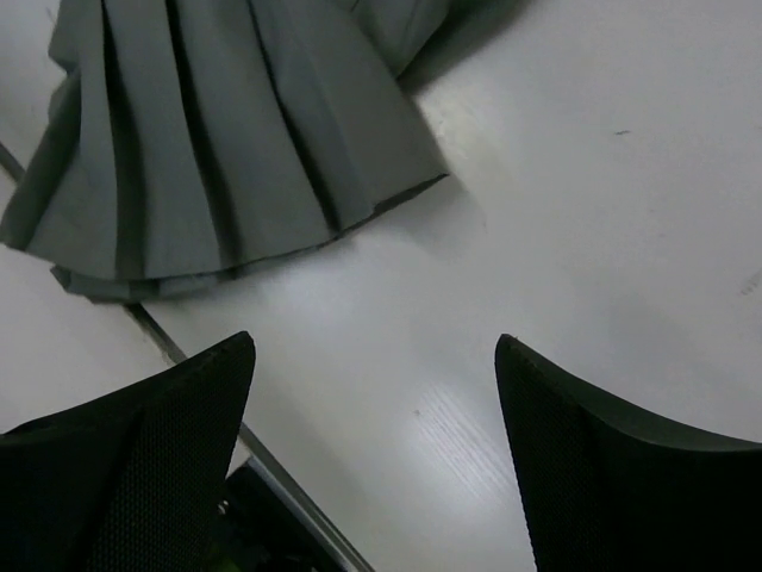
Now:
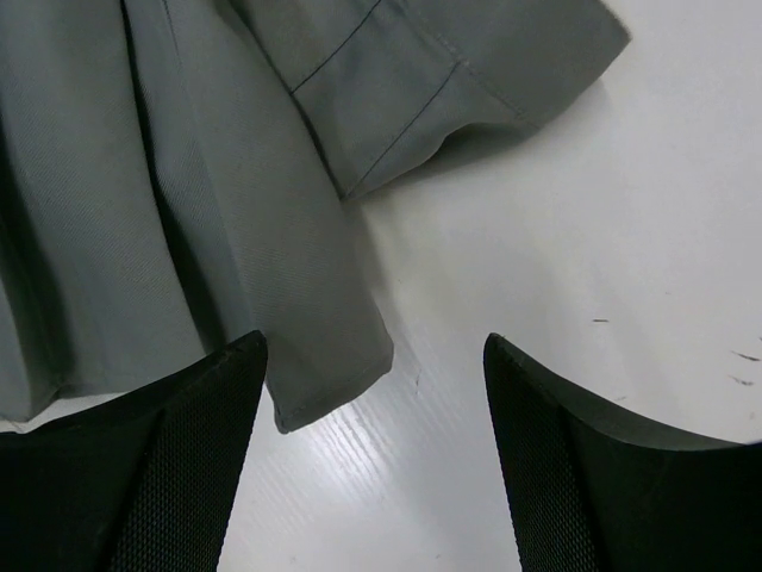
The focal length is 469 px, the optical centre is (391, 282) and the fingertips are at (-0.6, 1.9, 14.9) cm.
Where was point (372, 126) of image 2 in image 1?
[397, 10]
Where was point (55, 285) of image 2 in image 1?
[227, 188]
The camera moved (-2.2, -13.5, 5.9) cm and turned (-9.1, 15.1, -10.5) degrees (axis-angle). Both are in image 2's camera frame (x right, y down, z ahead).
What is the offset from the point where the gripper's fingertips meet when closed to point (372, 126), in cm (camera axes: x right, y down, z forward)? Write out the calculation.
In image 1: (397, 10)
Lens distortion: small
With the camera's turn undone = (397, 10) rotated by (9.1, -15.1, 10.5) degrees = (330, -112)
Shift in y = -112 - 126 = -238 px
Pixels from centre = -112 - 282 = -394 px
Depth = (focal length * move down - pixels from centre * move ahead) / shift = (469 * (-13.5) - (-394) * 5.9) / (-238) = (-6331.5 - (-2324.6)) / (-238) = -4006.9 / (-238) = 16.8 cm
Right of the camera = (x - centre x) * depth / focal length = (372 - 391) * 16.8 / 469 = -0.7 cm
Down from the camera = (y - centre y) * depth / focal length = (126 - 282) * 16.8 / 469 = -5.6 cm
Offset = (right, down, depth) - fingertips = (-0.7, -5.6, 16.8) - (-0.6, 1.9, 14.9) = (-0.1, -7.5, 1.9) cm
Between the fingers? no
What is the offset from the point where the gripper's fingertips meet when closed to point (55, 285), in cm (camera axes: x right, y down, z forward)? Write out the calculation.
In image 1: (227, 188)
Lens distortion: small
With the camera's turn undone = (227, 188) rotated by (9.1, -15.1, 10.5) degrees = (89, 40)
Shift in y = 40 - 285 = -245 px
Pixels from centre = 40 - 282 = -242 px
Depth = (focal length * move down - pixels from centre * move ahead) / shift = (469 * (-13.5) - (-242) * 5.9) / (-245) = (-6331.5 - (-1427.8)) / (-245) = -4903.7 / (-245) = 20.0 cm
Right of the camera: about -14.6 cm
Down from the camera: about 0.1 cm
Offset = (right, down, depth) - fingertips = (-14.6, 0.1, 20.0) - (-0.6, 1.9, 14.9) = (-14.0, -1.8, 5.1) cm
Between the fingers? no
